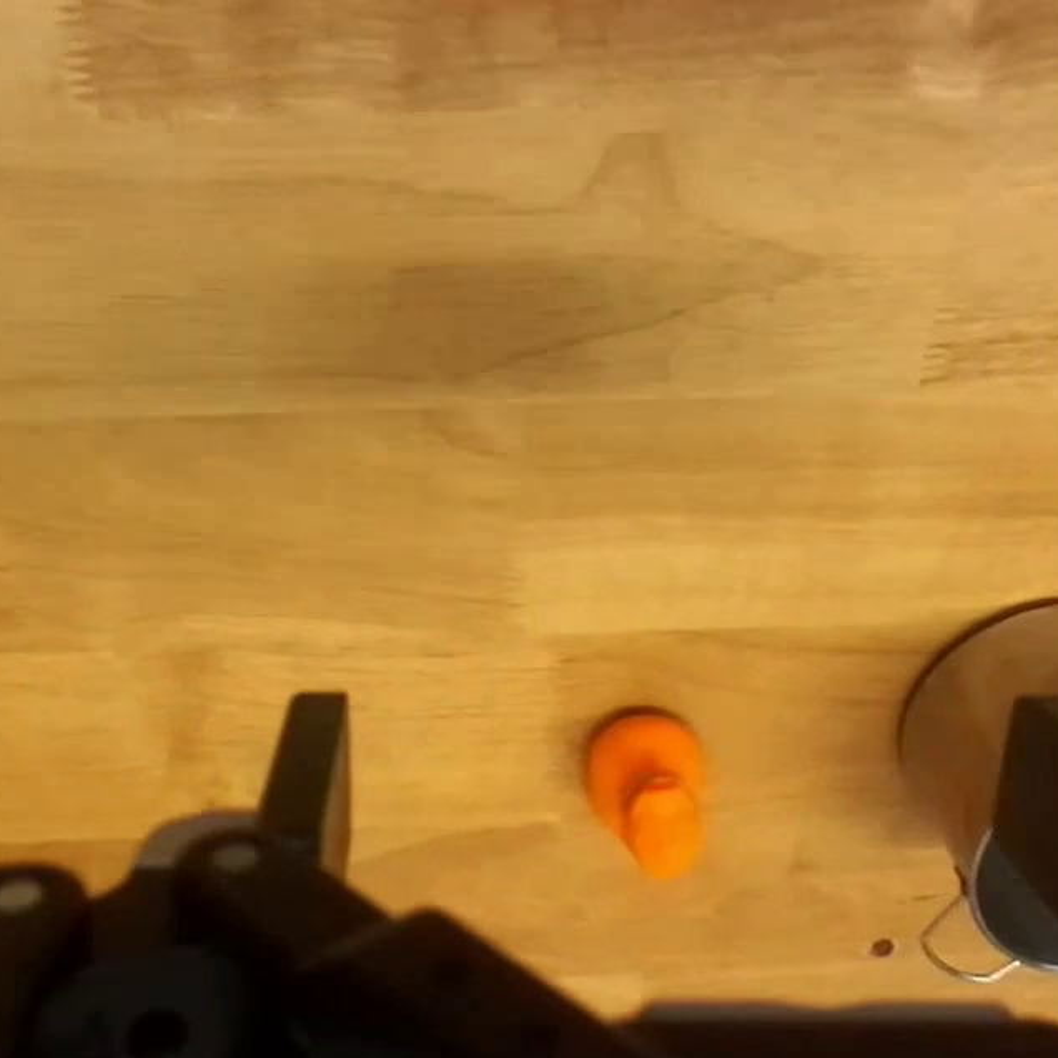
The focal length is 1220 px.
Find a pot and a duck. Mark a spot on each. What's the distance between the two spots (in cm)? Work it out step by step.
Pot: pixel (972, 717), depth ≈ 35.1 cm
Duck: pixel (646, 772), depth ≈ 37.3 cm
Offset across the image ≈ 9.2 cm
Depth offset = 37.3 − 35.1 = 2.2 cm
Distance = √(offset across the image² + depth offset²) = √(9.2² + 2.2²) = 9.5 cm
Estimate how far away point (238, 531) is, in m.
0.354
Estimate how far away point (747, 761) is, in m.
0.403
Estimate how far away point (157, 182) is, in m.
0.304
